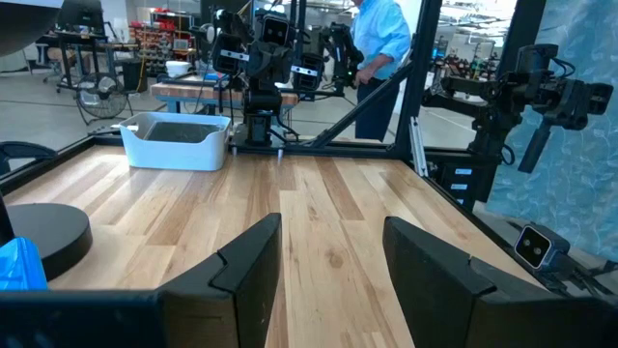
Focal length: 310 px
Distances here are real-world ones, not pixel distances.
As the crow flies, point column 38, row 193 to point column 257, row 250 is 58.6cm.
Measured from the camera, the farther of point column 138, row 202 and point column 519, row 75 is point column 519, row 75.
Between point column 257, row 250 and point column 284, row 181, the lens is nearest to point column 257, row 250.
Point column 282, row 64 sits 56.0cm from the camera.
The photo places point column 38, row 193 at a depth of 48.8cm.
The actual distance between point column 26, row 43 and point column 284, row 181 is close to 41.4cm.
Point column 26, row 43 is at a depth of 27.7cm.
